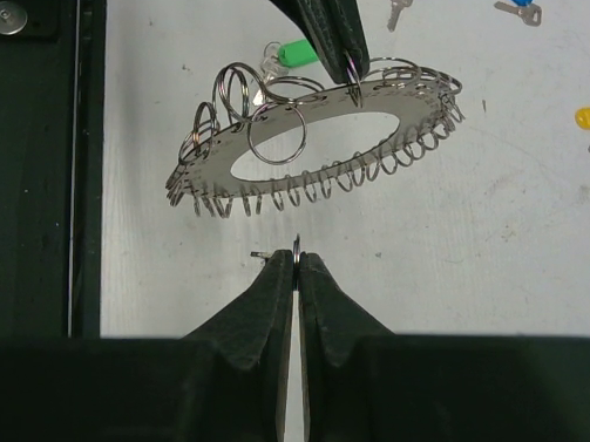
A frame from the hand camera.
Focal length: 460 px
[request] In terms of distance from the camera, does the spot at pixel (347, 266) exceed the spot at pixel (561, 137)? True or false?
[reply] False.
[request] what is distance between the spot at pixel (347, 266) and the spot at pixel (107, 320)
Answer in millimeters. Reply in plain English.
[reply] Measured point to point, the spot at pixel (347, 266) and the spot at pixel (107, 320) are 191 millimeters apart.
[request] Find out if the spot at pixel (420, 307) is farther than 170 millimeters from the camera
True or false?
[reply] True.
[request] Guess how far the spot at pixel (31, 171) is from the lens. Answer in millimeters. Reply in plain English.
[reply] Measured from the camera, the spot at pixel (31, 171) is 358 millimeters away.
